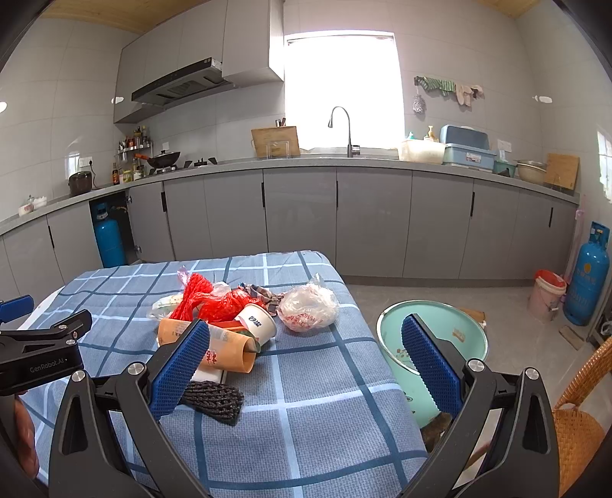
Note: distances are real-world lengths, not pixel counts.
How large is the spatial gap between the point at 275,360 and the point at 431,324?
343 mm

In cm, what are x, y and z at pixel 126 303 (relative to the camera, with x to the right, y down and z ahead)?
(-42.5, 12.5, 44.3)

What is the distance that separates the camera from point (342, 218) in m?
1.325

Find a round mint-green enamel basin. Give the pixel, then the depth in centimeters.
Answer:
(451, 326), 41.0 centimeters

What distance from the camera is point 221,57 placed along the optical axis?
1236 millimetres

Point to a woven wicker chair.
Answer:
(581, 417)

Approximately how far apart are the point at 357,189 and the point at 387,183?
17.0 centimetres

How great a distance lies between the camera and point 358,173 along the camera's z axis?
3.976ft

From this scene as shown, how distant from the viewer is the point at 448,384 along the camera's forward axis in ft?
0.207

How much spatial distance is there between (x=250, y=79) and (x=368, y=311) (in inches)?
72.42

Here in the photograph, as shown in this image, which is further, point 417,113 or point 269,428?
point 417,113

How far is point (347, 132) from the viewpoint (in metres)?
1.619

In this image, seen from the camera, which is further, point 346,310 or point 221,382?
point 346,310

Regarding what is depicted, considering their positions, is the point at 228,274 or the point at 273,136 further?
the point at 273,136

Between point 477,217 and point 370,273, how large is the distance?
777 millimetres

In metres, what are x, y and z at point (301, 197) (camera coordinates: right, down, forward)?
(-0.008, -0.308, 1.325)

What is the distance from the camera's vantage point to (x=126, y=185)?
1492 millimetres

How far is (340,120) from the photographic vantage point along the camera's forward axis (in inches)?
62.57

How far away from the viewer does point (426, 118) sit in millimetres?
1449
